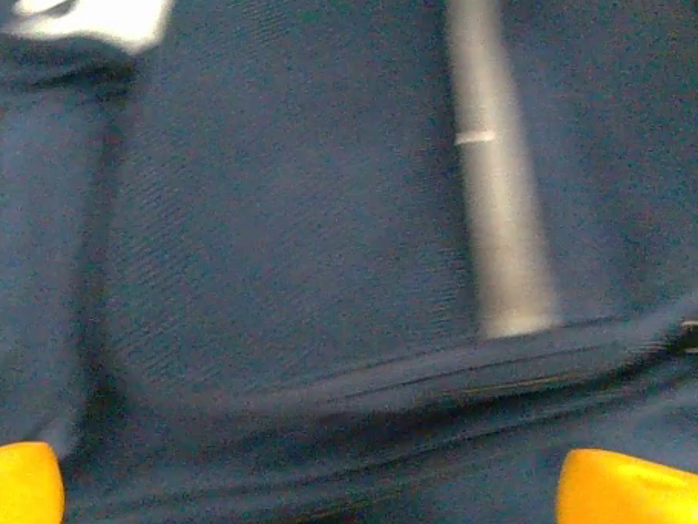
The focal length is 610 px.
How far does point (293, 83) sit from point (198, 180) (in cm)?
4.8

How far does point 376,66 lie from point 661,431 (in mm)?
138

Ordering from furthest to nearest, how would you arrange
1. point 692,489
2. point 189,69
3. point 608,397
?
1. point 189,69
2. point 608,397
3. point 692,489

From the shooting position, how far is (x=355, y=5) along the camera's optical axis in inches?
8.51

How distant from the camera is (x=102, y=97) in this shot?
0.205 meters

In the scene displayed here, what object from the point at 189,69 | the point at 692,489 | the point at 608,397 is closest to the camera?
the point at 692,489

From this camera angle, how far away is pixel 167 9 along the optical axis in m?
0.212

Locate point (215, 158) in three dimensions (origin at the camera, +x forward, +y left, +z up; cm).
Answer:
(18.8, 4.2, 3.3)

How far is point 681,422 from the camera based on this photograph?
162mm

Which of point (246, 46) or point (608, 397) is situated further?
point (246, 46)

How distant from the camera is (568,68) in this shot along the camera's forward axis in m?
0.194

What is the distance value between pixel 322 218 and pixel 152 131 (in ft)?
0.209

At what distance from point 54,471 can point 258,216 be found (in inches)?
4.03

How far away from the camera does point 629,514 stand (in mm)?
78

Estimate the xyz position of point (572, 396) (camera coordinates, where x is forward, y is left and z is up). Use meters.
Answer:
(0.159, -0.057, -0.034)

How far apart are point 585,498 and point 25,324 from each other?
0.152 metres

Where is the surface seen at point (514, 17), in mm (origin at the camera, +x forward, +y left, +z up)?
(203, -55, 81)

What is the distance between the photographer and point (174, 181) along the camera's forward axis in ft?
0.601

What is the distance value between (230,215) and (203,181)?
0.016 metres

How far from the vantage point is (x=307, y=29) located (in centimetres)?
21.1

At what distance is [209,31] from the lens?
0.684ft

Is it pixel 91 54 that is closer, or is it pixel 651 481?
pixel 651 481

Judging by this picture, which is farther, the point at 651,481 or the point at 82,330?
the point at 82,330
